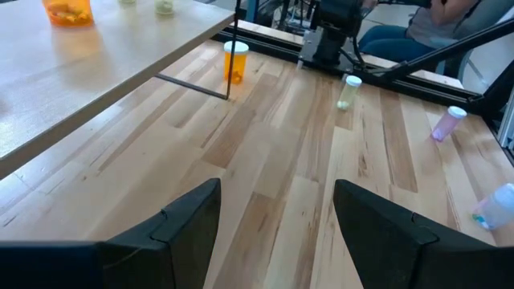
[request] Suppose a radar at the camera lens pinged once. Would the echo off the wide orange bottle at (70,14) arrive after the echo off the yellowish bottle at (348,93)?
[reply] no
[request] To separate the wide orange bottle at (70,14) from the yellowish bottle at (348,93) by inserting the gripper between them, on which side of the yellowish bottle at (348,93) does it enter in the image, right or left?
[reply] left
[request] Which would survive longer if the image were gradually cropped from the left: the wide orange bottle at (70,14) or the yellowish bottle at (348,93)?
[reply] the yellowish bottle
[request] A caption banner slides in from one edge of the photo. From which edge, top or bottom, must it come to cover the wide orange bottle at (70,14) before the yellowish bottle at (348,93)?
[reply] top
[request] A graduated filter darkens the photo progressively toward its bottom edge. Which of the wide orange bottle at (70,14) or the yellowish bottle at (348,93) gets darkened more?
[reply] the yellowish bottle
